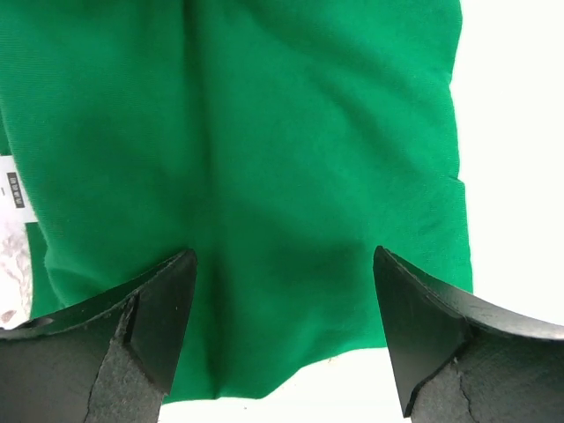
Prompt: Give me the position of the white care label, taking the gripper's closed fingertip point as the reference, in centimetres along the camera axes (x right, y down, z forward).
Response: (-12.7, -2.0, 1.2)

